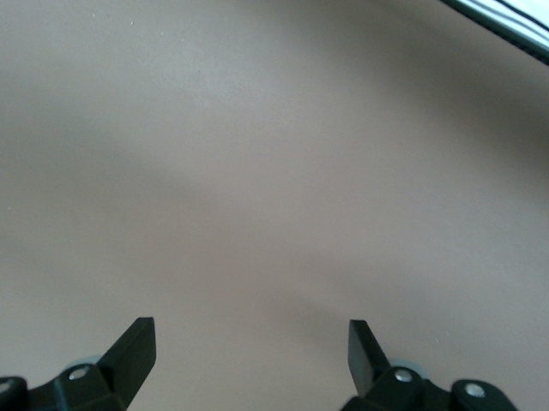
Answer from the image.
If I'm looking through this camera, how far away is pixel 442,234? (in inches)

That's 17 in.

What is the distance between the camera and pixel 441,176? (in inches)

The camera is 17 in from pixel 441,176.

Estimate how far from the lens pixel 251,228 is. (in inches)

Approximately 18 in.

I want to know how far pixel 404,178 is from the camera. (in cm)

I'd estimate 43 cm.

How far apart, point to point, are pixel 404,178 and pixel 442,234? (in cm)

I get 9 cm.

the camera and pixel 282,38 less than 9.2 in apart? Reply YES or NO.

NO.

